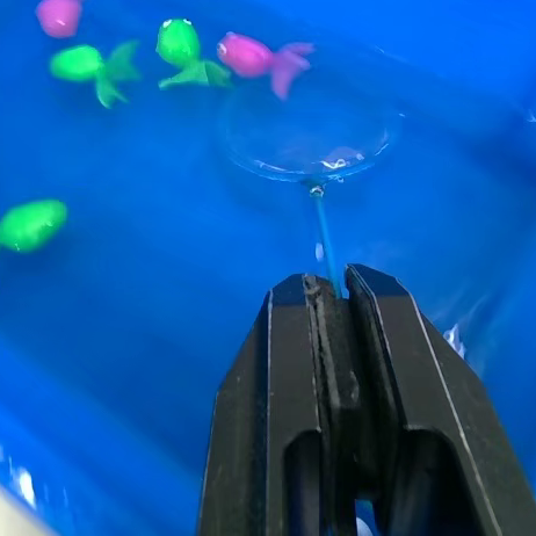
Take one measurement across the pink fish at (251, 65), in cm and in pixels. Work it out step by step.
True span ≈ 3.3 cm
Opposite edges: (221, 61), (300, 72)
Span in pixels = √((300 − 221)² + (72 − 61)²) = 80 px
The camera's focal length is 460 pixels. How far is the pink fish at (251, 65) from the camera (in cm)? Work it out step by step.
Depth = focal length × true span ÷ span in pixels = 460 × 3.3 ÷ 80 = 19.0 cm
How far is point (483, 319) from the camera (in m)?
0.14
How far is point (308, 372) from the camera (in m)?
0.06
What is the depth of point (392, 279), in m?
0.08
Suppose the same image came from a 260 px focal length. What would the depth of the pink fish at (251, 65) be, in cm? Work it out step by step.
Depth = focal length × true span ÷ span in pixels = 260 × 3.3 ÷ 80 = 10.7 cm
